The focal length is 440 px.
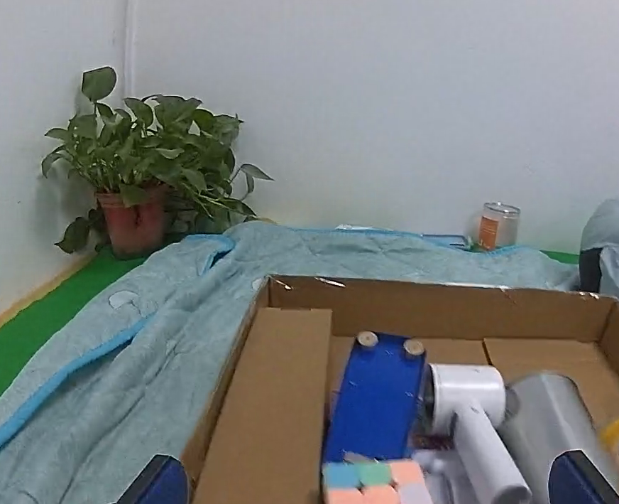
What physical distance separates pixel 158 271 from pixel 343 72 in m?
0.574

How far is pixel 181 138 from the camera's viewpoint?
0.803m

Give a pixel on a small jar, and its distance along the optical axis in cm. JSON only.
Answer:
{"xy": [497, 225], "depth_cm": 86.9}

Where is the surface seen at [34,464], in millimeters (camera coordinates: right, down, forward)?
(-241, 162, 284)

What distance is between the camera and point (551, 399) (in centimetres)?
27.6

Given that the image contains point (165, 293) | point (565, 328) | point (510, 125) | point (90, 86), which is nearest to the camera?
point (565, 328)

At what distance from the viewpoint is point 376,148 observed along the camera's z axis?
955mm

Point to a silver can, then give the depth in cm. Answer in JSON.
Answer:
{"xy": [551, 432], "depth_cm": 24.9}

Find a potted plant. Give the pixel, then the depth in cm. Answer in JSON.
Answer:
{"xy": [139, 175], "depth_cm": 73.3}

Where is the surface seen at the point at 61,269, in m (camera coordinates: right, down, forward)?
(-0.532, 0.016, 0.829)

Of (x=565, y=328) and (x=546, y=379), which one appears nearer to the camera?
(x=546, y=379)

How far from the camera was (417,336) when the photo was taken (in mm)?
522

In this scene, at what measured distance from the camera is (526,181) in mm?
930

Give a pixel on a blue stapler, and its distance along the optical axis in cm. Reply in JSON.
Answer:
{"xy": [377, 404], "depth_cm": 29.7}

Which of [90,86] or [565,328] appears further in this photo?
[90,86]

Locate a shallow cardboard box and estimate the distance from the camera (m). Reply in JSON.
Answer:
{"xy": [238, 425], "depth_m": 0.293}

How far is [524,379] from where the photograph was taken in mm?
302

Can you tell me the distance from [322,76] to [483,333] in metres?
0.667

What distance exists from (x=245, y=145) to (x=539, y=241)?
2.420 feet

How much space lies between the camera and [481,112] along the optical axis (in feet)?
2.947

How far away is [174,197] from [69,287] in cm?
28.3

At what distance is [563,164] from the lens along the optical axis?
903mm
